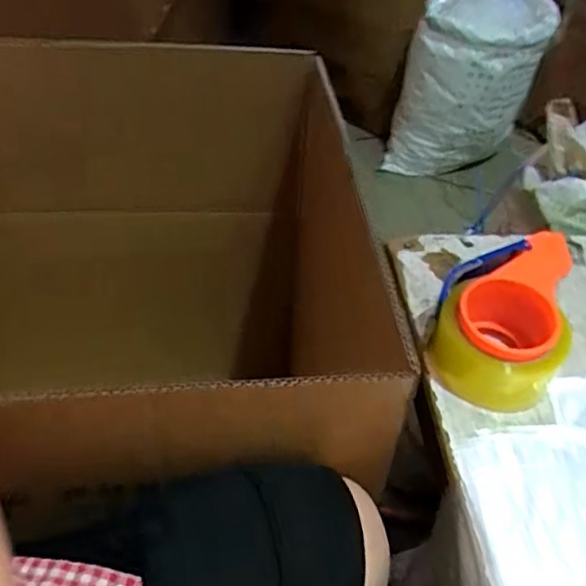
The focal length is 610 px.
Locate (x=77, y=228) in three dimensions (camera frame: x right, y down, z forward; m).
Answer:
(-0.369, -0.111, 1.051)

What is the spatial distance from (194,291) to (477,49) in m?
1.018

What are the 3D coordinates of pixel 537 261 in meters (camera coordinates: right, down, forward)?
(0.211, -0.027, 0.518)

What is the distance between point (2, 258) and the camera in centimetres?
113.4

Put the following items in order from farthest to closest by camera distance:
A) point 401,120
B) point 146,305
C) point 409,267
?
1. point 401,120
2. point 146,305
3. point 409,267

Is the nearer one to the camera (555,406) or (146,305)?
(555,406)

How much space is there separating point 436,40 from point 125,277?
1.072 metres

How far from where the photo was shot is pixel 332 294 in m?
1.111

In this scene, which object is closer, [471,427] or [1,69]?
[471,427]

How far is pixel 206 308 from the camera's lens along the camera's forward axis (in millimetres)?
1209

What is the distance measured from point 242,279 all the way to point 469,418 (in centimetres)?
72.5

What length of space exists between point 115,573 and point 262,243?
73.2cm

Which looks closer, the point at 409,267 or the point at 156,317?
the point at 409,267

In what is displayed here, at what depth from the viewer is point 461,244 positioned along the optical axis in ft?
2.072

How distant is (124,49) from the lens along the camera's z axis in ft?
2.498

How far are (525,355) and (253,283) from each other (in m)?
0.752

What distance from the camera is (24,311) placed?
1.215 m

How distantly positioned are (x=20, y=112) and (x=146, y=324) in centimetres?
48.3

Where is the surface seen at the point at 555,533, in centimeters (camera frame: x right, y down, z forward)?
(17.9, 16.4, 41.5)

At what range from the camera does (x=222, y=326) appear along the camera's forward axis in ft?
4.091

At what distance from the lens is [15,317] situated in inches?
48.20

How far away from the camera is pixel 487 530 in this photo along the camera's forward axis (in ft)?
1.386

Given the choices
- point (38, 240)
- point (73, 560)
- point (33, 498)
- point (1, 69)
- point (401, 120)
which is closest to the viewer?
point (73, 560)
